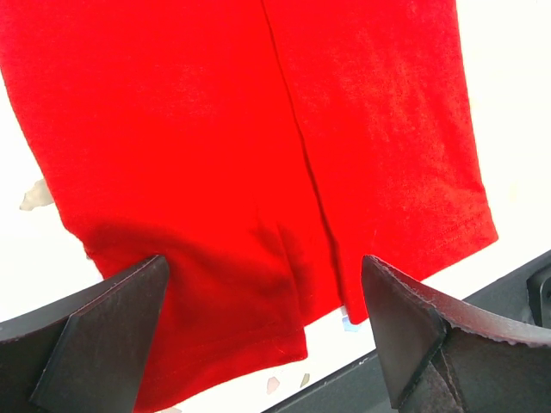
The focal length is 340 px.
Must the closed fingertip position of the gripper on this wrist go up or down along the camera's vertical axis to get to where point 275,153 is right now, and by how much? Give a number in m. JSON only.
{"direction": "up", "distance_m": 0.052}

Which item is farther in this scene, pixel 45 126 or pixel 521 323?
pixel 45 126

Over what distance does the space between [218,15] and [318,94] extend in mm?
59

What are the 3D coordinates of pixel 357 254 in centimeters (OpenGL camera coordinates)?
(4.3, -2.5, -18.9)

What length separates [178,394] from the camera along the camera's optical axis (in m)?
0.153

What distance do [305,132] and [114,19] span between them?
95mm

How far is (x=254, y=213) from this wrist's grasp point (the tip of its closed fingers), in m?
0.028

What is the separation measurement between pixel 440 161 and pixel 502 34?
0.104 m

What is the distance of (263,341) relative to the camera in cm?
17.1

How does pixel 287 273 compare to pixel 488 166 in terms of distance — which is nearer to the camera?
pixel 287 273

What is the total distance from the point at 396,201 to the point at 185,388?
0.148 metres

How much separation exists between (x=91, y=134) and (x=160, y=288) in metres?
0.068

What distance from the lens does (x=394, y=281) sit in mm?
110

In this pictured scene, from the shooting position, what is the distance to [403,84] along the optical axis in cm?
19.1

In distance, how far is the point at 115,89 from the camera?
0.443 ft

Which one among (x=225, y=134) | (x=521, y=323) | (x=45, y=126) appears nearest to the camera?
(x=521, y=323)

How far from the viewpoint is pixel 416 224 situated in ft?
0.665

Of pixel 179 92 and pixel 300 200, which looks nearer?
pixel 179 92

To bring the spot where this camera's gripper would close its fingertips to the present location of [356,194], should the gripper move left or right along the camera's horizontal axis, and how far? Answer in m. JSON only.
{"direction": "right", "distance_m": 0.050}

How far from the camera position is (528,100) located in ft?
0.804

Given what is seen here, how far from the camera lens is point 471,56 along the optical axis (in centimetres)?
21.6

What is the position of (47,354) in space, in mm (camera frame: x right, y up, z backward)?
(-51, -31, -72)

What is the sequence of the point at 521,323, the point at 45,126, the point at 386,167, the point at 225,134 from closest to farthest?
1. the point at 521,323
2. the point at 45,126
3. the point at 225,134
4. the point at 386,167

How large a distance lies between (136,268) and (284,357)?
94 millimetres

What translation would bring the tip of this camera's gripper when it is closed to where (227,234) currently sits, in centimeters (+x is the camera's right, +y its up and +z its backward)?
(-1.7, 1.3, -1.1)

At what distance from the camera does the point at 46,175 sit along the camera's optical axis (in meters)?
0.128

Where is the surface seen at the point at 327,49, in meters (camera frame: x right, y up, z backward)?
(0.024, 0.082, -0.170)
